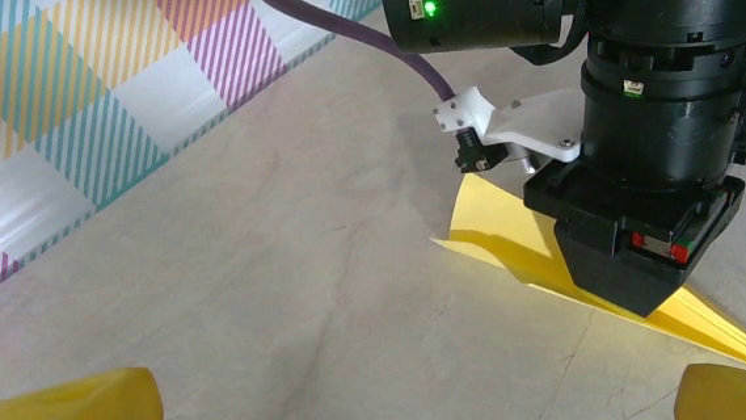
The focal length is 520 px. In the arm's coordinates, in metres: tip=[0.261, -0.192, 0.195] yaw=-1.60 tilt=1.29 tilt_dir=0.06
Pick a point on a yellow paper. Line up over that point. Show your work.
Yellow paper: pixel (493, 231)
Spot straight below the gripper: below the picture
Offset right in the picture ≈ 0.007 m
Offset up in the picture ≈ 0.177 m
Picture right, in the arm's axes = (cos(yaw), sin(yaw)) = (cos(-1.60), sin(-1.60)) = (-0.029, -1.000)
Picture up, in the arm's axes = (-sin(yaw), cos(yaw)) = (1.000, -0.029)
Move = offset right * picture right + offset up * picture up = 0.007 * (-0.029, -1.000) + 0.177 * (1.000, -0.029) = (0.177, -0.012) m
New position = tip + move = (0.261, -0.192) + (0.177, -0.012) = (0.438, -0.204) m
Distance to move = sqrt(0.177^2 + (-0.012)^2) = 0.177 m
Lined up to begin with (within 0.02 m)? 0.177 >= 0.02, so no
